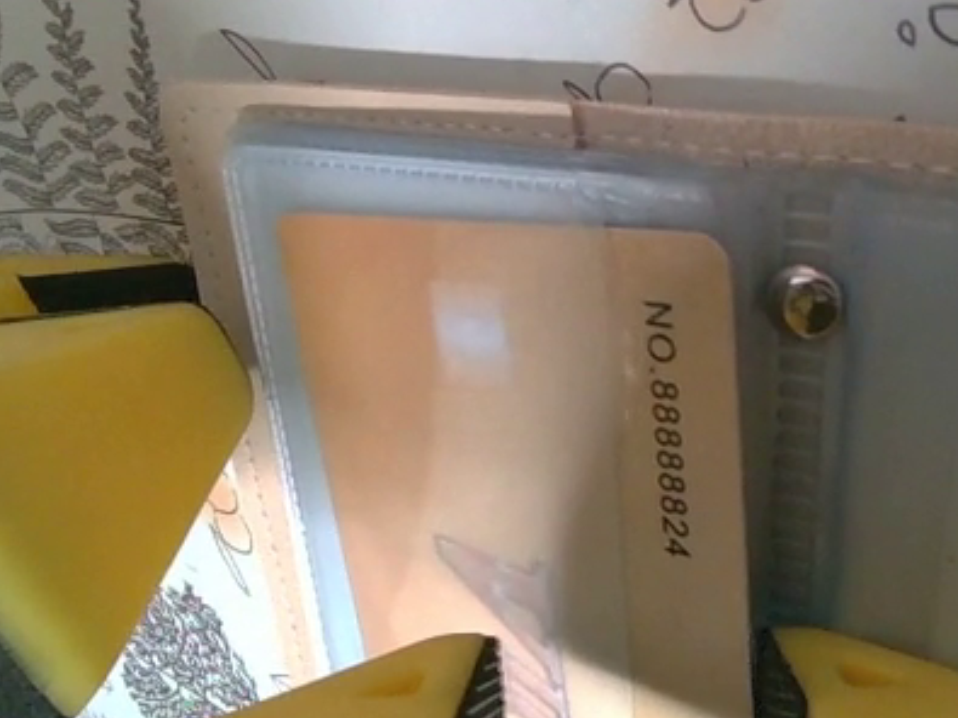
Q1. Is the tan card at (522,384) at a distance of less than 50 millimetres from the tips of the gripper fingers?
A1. yes

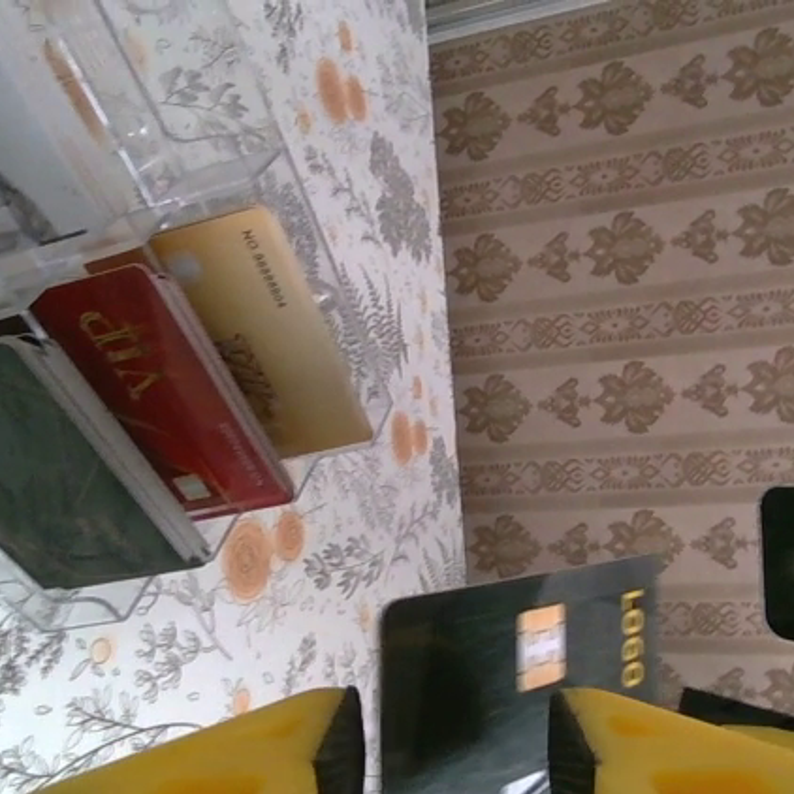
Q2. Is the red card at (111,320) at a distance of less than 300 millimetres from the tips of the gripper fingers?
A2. yes

